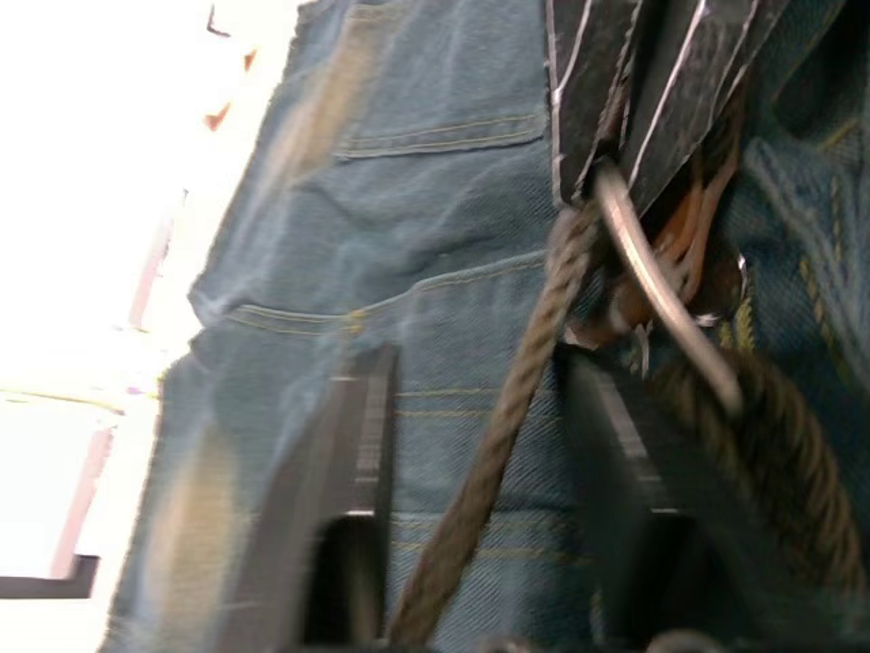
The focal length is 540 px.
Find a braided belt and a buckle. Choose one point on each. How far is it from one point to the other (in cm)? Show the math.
Braided belt: at (490, 449), depth ≈ 7.9 cm
Buckle: at (654, 291), depth ≈ 8.0 cm
Difference in the image plane ≈ 3.4 cm
Depth difference = 8.0 - 7.9 = 0.1 cm
Total distance = √(difference in the image plane² + depth difference²) = √(3.4² + 0.1²) = 3.4 cm
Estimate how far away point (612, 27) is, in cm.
7.1
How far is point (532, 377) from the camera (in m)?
0.082
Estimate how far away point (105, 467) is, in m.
0.654
